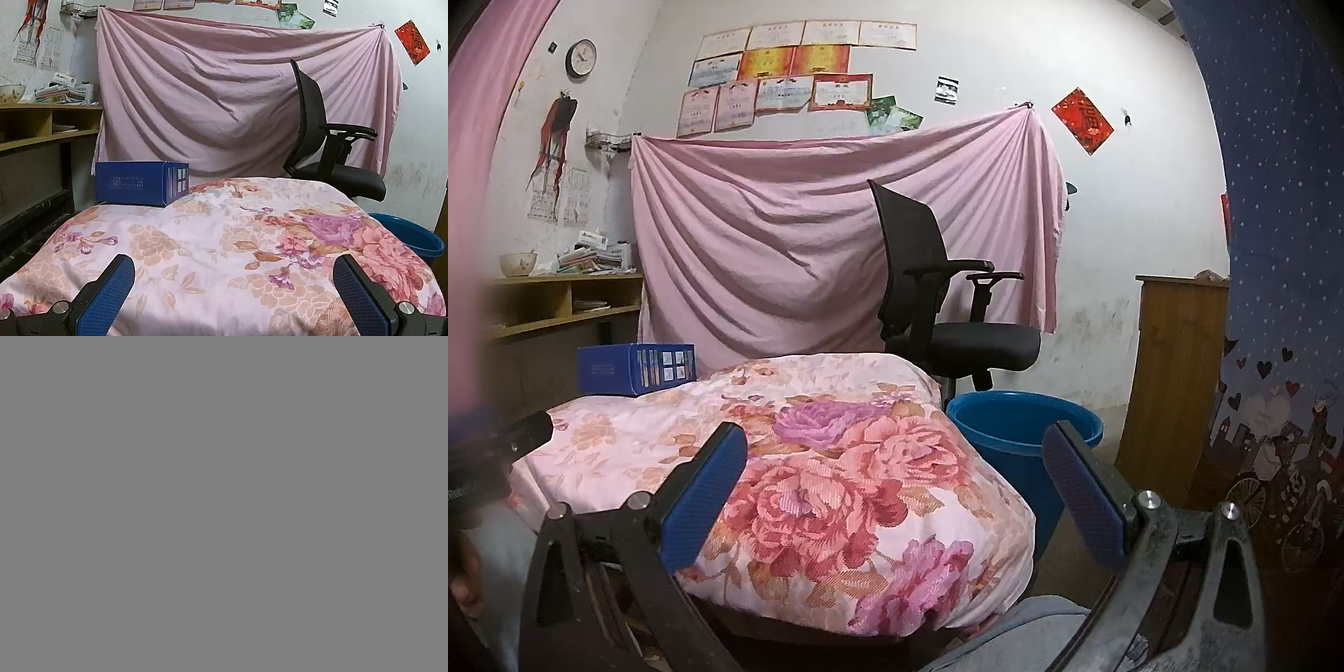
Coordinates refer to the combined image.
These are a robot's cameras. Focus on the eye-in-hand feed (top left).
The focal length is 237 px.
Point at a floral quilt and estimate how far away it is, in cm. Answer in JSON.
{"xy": [214, 268], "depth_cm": 25.1}
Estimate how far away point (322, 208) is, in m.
0.478
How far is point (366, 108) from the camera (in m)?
1.292
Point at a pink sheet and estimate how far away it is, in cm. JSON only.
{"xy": [230, 98], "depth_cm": 123.6}
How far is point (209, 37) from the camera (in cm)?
112.1
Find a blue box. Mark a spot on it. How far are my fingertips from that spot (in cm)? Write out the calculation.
Where the fingertips would meet: at (230, 250), depth ≈ 13.1 cm
Blue box: at (141, 183), depth ≈ 38.1 cm
Ahead = object depth − fingertip depth = 38.1 − 13.1 = 25.0 cm
Right of the fingertips ≈ -15.1 cm
Down from the fingertips ≈ -4.5 cm
Distance = √(ahead² + right² + down²) = √(25.0² + (-15.1)² + (-4.5)²) = 29.6 cm
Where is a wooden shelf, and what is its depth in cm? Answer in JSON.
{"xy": [37, 121], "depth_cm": 70.8}
